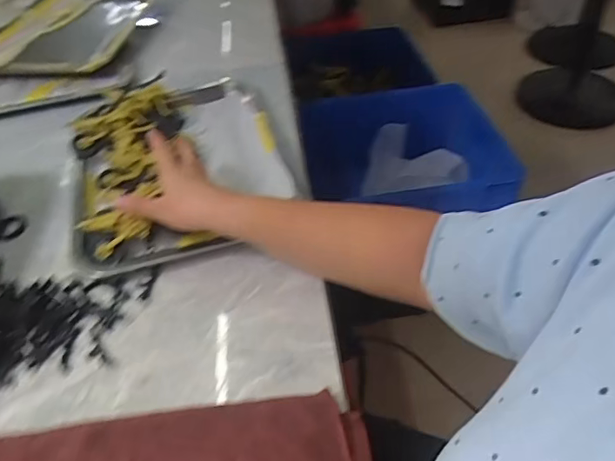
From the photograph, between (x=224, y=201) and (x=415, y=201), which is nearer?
(x=224, y=201)

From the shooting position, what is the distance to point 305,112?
1387 mm

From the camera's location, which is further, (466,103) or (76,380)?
(466,103)

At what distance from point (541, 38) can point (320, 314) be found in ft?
7.698

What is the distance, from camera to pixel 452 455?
1.074 feet

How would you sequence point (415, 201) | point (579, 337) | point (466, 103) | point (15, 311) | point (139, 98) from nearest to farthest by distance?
point (579, 337)
point (15, 311)
point (139, 98)
point (415, 201)
point (466, 103)

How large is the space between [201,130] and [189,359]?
366 mm

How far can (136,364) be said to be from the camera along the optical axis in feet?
1.503

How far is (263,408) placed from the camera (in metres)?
0.423

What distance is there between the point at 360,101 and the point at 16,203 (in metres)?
0.937

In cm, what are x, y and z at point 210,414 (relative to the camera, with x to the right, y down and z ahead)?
(-7.9, 15.1, 41.9)

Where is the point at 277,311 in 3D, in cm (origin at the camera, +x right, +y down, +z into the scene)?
(-3.0, 8.0, 50.2)

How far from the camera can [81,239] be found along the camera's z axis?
0.551 meters

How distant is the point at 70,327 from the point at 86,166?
0.266m

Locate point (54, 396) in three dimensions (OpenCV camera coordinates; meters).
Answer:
(-0.220, 0.144, 0.442)

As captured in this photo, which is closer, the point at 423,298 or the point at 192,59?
the point at 423,298

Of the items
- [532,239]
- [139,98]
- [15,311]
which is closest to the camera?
[532,239]

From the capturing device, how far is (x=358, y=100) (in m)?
1.362

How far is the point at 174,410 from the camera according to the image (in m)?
0.424

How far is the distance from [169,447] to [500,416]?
0.813ft

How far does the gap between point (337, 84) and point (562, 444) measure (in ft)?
5.167

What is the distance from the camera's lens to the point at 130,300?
518 mm

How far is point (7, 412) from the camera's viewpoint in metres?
0.431
